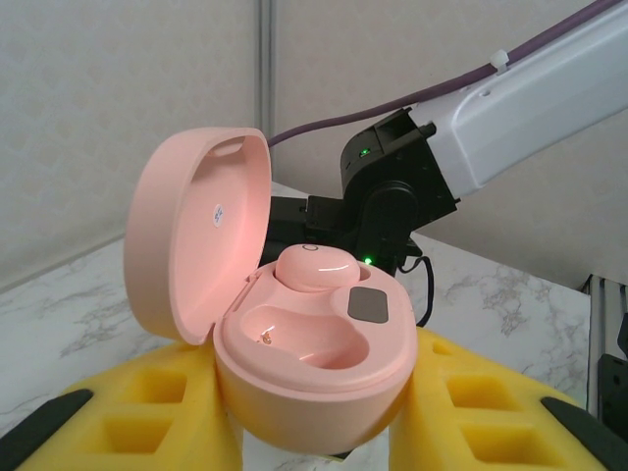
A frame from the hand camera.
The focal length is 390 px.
distance camera the spot at 174,97
Answer in inches. about 27.6 inches
Straight-line distance, the spot at 174,97 to the spot at 473,183? Answer in inches. about 24.4 inches
Who's farther from the camera here, the spot at 350,161 or the spot at 470,410? the spot at 350,161
